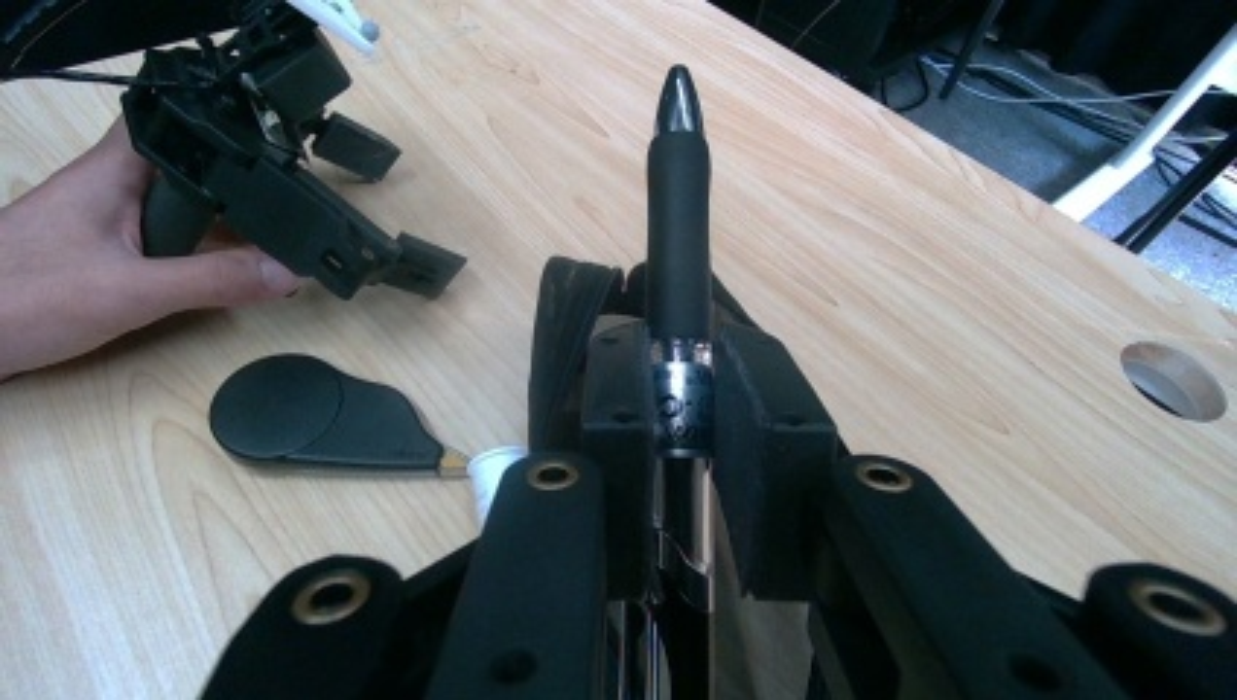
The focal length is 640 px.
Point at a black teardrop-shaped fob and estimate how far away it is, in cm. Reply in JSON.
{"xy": [299, 415], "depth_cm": 24.1}
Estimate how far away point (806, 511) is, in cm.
7.8
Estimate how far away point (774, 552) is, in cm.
8.0
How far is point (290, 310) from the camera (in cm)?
29.0
